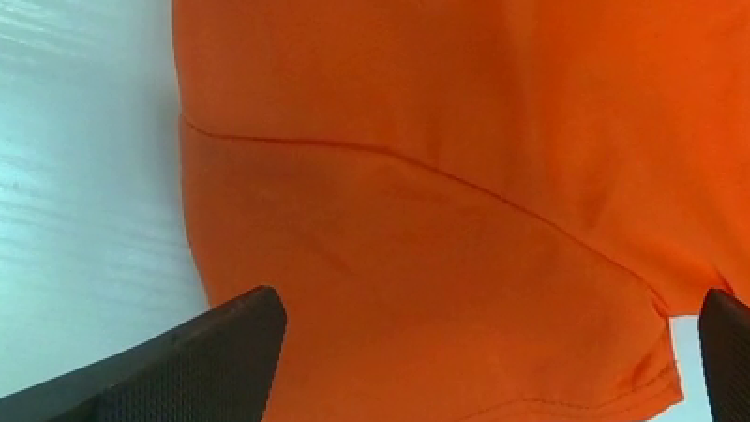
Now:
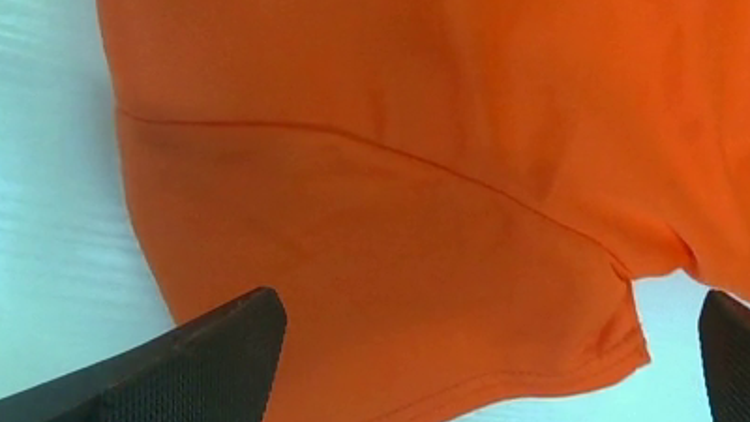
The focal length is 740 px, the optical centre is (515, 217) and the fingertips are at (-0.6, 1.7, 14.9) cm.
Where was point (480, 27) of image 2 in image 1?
[541, 57]
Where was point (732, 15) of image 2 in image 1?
out of view
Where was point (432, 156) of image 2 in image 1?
[483, 183]
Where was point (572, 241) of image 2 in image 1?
[615, 274]
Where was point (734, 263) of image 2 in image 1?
out of view
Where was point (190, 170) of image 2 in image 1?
[248, 184]
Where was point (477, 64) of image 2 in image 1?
[535, 95]
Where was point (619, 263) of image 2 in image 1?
[659, 299]
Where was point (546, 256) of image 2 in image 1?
[587, 287]
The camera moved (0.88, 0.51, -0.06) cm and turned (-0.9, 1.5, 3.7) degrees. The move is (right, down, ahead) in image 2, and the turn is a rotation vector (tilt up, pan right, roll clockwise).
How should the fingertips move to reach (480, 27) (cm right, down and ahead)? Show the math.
Match in image 1: (541, 57)
Lens distortion: small
Without the rotation = (541, 57) rotated by (0.9, -1.5, -3.7) degrees = (511, 44)
Parallax in x = 511 - 480 = 31 px
Pixels from centre = 511 - 515 = -4 px
Depth = (focal length * move right - pixels from centre * move ahead) / parallax = (740 * 0.88 - (-4) * (-0.06)) / 31 = (651.2 - 0.24) / 31 = 650.96 / 31 = 21.0 cm
Right of the camera = (x - centre x) * depth / focal length = (480 - 515) * 21.0 / 740 = -1.0 cm
Down from the camera = (y - centre y) * depth / focal length = (27 - 217) * 21.0 / 740 = -5.4 cm
From the fingertips = (right, down, depth) - fingertips = (-1.0, -5.4, 21.0) - (-0.6, 1.7, 14.9) = (-0.4, -7.1, 6.1) cm
Would closing now pinch that exact spot? no
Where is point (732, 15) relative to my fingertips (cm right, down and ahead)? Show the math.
Match in image 1: out of view, so can't triangulate
Depth by eye ~ 25.1 cm
Right of the camera = (x - centre x) * depth / focal length = (732 - 515) * 25.1 / 740 = 7.4 cm
Down from the camera = (y - centre y) * depth / focal length = (15 - 217) * 25.1 / 740 = -6.9 cm
From the fingertips = (right, down, depth) - fingertips = (7.4, -6.9, 25.1) - (-0.6, 1.7, 14.9) = (8.0, -8.6, 10.2) cm
Would closing now pinch that exact spot? no
